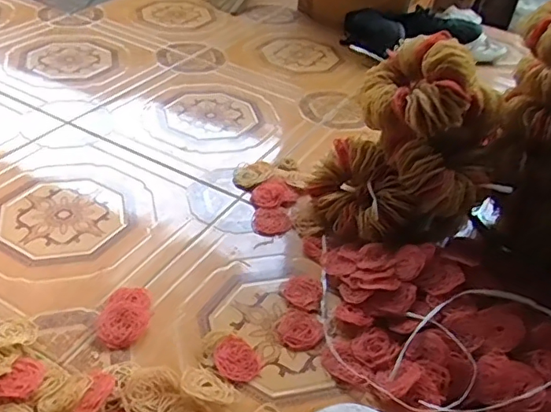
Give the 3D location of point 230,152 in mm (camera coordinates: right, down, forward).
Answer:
(-85, -100, 1046)

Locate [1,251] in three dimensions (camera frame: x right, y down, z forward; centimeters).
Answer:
(-39.6, 6.6, 80.4)

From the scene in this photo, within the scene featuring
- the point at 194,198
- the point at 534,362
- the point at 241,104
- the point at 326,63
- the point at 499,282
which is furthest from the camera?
the point at 326,63

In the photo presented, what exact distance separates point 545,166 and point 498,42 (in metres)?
0.807

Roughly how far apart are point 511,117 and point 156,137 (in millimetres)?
638

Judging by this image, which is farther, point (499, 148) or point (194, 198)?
point (194, 198)

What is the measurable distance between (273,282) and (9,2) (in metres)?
1.261

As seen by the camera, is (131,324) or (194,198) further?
(194,198)

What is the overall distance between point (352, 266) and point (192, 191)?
0.319 m

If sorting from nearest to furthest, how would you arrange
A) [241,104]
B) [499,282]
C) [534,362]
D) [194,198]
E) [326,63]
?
[534,362]
[499,282]
[194,198]
[241,104]
[326,63]

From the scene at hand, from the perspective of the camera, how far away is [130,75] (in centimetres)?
128.3

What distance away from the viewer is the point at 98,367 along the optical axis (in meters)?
0.666

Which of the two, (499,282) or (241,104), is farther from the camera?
(241,104)

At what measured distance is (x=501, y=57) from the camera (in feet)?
4.798

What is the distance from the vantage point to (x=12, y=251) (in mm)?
807

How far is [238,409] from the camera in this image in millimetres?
639

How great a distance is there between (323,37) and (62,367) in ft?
3.825

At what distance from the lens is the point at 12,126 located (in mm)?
1092

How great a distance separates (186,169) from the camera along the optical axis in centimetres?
100.7

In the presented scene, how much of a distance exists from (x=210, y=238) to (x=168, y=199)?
0.409 feet

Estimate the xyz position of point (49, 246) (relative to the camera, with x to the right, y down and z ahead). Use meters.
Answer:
(-0.336, 0.060, 0.826)

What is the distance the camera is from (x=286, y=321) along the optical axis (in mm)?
738

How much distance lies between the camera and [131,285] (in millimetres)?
768
